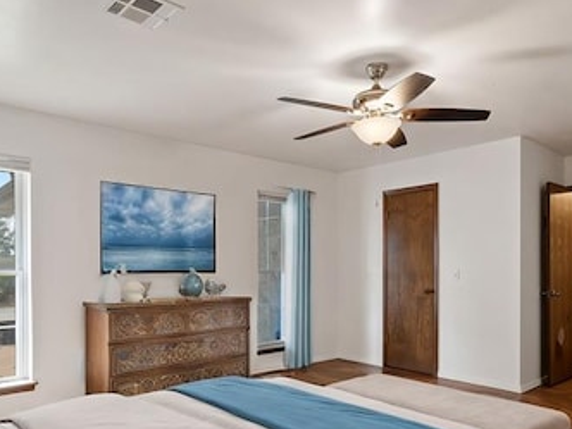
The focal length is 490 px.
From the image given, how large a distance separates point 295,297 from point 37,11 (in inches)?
164

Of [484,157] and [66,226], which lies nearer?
[66,226]

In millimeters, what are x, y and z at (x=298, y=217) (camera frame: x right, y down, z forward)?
(164, 73, 6192)

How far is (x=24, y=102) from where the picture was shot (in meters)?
4.02

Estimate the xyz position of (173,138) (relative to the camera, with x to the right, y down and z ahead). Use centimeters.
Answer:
(-114, -74, 511)

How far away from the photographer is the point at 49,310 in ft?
13.7

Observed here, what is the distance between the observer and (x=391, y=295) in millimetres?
6121

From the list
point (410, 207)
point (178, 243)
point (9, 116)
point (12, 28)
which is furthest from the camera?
point (410, 207)

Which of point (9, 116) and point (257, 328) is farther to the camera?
point (257, 328)

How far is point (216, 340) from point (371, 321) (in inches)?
96.6

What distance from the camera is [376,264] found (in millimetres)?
6344

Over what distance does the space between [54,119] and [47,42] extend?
1.50 metres

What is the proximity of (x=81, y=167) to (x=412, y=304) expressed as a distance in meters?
3.95

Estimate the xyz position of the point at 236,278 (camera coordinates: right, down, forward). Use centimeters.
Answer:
(-56, 75, 551)

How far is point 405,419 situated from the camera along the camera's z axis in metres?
2.16

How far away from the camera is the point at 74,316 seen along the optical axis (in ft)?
14.1

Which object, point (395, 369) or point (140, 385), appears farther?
point (395, 369)

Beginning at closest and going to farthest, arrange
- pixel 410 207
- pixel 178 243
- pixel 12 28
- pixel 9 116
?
pixel 12 28, pixel 9 116, pixel 178 243, pixel 410 207

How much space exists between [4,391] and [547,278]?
531 cm

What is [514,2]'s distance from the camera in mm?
2560

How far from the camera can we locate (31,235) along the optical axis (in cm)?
414

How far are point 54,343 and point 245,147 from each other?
2731mm

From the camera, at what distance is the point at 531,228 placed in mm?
5138
